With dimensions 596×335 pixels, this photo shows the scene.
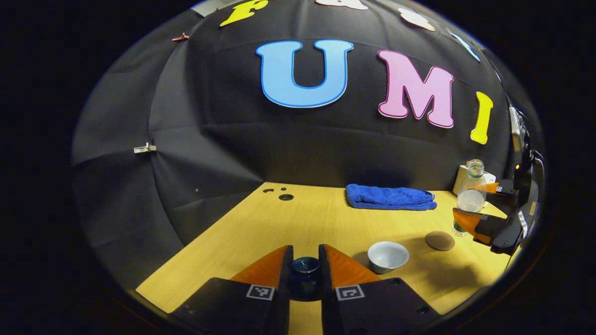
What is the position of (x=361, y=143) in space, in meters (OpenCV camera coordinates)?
(0.234, -0.101, 0.559)

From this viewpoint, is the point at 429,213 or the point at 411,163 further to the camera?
the point at 411,163

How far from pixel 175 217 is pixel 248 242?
501 millimetres

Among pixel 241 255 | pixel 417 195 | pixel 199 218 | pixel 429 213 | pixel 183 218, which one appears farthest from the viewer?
pixel 199 218

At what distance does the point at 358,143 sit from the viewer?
0.561 meters

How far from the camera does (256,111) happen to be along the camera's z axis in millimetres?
560

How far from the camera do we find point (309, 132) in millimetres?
576

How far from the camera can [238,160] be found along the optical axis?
694 millimetres

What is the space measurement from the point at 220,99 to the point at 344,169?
603mm

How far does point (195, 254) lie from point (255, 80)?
627 millimetres

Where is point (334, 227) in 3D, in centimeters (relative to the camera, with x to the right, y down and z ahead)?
(9.8, 18.5, 40.4)

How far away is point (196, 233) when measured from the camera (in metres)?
0.605

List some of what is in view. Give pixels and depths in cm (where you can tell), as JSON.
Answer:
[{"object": "small dark teacup lid", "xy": [304, 266], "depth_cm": 10.0}, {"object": "pale teacup", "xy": [387, 255], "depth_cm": 22.8}, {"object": "round brown coaster", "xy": [439, 240]}, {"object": "wooden table", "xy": [262, 226], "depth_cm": 40.3}, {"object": "folded blue towel", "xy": [390, 197], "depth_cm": 54.4}, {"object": "water bottle", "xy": [471, 193]}]

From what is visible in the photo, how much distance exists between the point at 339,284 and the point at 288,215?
0.424 m

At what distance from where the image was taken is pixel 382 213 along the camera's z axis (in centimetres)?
45.9

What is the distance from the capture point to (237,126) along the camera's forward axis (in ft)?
1.971

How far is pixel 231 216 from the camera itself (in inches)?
17.27

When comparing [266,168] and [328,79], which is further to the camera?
[266,168]
